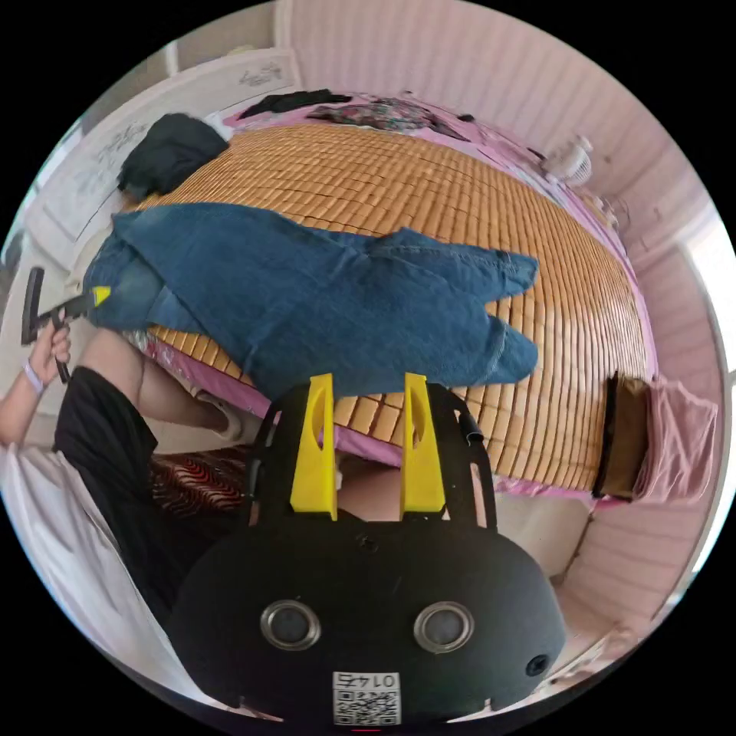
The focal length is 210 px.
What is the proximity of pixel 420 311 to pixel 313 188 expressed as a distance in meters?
0.341

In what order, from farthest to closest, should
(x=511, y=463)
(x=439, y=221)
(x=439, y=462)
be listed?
(x=439, y=221) → (x=511, y=463) → (x=439, y=462)

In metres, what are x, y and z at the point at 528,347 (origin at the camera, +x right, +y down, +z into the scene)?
(0.210, -0.038, 0.237)

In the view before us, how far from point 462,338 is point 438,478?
0.207 m

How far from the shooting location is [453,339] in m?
0.235

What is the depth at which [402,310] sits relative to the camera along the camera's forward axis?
0.238 m

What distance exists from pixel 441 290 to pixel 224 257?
309 millimetres

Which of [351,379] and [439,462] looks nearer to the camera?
[439,462]

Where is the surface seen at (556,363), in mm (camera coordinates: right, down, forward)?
(285, -19, 253)

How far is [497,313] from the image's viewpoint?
0.861 feet

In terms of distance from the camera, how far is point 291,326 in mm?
232

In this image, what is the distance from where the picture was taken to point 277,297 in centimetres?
23.7

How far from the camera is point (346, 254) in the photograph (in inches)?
9.94

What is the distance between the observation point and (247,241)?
0.253 meters

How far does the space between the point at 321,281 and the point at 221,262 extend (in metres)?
0.165

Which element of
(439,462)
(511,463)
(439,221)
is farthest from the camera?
(439,221)

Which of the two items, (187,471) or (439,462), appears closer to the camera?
(439,462)

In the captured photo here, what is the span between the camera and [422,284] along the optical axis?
0.798 feet

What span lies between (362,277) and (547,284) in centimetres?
33.4

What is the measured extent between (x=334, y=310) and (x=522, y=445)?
0.288 m

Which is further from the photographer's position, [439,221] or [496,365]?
[439,221]

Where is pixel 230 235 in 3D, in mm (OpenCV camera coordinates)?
(-221, -222, 254)

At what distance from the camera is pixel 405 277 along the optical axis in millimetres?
243
